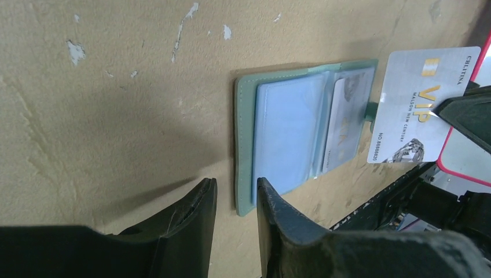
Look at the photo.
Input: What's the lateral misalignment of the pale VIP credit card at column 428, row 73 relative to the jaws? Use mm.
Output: 122 mm right
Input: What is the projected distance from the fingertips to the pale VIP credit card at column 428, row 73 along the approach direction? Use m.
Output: around 0.056 m
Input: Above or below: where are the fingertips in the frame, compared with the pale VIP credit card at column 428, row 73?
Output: below
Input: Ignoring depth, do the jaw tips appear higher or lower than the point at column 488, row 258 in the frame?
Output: higher
